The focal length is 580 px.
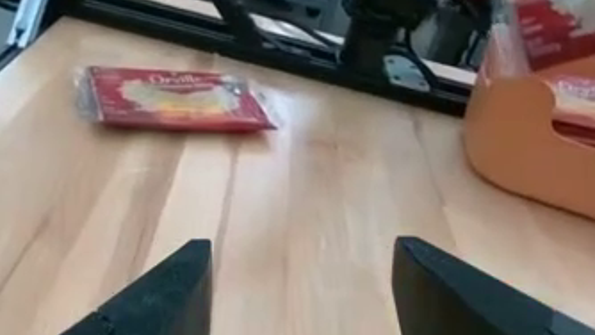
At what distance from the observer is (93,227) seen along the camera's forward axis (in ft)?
1.203

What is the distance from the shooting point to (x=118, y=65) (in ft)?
1.872

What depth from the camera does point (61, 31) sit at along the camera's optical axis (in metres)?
0.598

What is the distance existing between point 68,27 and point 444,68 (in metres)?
0.487

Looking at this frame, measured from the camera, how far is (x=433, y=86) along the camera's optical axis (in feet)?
2.291

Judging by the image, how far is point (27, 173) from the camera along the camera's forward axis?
0.391 metres

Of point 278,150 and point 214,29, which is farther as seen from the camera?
point 214,29

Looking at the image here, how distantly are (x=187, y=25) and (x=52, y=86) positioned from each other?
21.4cm

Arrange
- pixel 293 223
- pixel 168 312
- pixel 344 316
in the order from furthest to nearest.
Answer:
pixel 293 223 → pixel 344 316 → pixel 168 312

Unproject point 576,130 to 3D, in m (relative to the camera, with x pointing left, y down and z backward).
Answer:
(-0.253, -0.034, -0.550)

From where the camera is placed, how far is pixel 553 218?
22.02 inches

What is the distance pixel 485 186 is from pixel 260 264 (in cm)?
28.0

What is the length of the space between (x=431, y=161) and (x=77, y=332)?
1.789 feet

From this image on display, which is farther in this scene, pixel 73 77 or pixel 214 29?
pixel 214 29

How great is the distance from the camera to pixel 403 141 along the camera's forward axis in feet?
1.983

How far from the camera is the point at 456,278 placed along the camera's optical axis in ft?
0.288

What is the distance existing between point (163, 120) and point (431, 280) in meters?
0.414

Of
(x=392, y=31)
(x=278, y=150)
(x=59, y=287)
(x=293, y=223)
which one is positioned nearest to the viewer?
(x=59, y=287)

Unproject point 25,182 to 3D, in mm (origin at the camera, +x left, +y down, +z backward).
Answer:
(188, 10, -381)

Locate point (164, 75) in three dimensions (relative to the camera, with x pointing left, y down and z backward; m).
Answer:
(0.127, -0.087, -0.537)

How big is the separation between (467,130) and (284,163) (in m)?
0.225

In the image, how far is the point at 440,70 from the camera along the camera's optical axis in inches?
30.76
